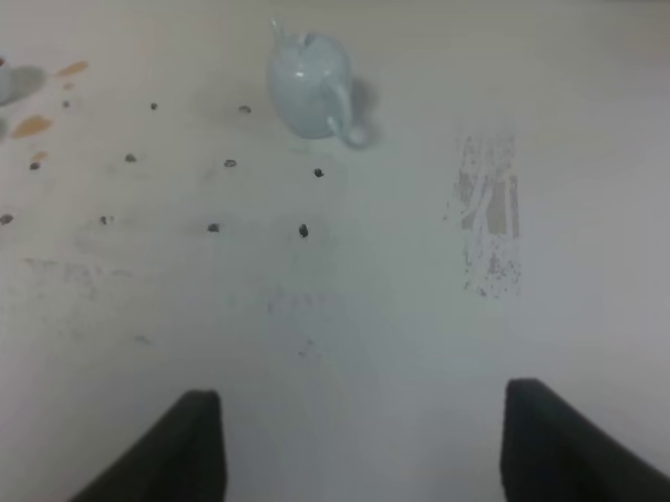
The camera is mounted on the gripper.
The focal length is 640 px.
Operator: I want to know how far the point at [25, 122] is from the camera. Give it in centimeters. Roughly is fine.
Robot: 57 centimeters
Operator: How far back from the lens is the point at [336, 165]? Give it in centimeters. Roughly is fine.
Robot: 52 centimeters
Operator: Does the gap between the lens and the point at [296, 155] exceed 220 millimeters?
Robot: yes
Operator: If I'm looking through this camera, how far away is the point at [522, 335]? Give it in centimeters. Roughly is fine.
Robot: 41 centimeters
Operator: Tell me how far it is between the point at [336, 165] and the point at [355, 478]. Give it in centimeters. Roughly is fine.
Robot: 25 centimeters
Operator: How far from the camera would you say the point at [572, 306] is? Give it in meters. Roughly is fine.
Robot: 0.42 meters
